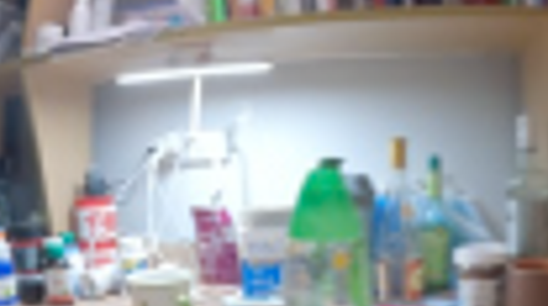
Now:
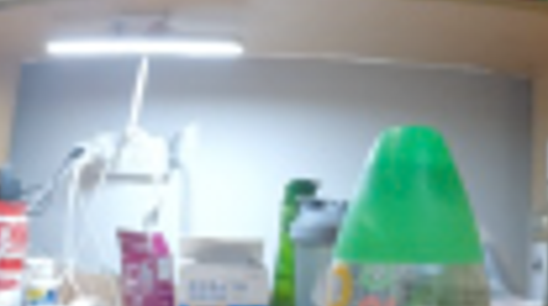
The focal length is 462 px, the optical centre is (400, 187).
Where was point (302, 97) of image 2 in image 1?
[332, 85]
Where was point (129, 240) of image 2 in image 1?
[200, 214]
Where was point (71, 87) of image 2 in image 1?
[138, 94]
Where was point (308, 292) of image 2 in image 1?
hidden
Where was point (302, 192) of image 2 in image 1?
[330, 168]
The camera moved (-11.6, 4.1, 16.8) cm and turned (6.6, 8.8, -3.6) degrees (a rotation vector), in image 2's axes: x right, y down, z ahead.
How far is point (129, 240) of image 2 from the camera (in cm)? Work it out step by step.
Match in image 1: (200, 214)
Lens distortion: too large to triangulate
Depth by eye ≈ 58.6 cm
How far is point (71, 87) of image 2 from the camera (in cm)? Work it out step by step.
Match in image 1: (138, 94)
Lens distortion: too large to triangulate
Depth by eye ≈ 76.0 cm
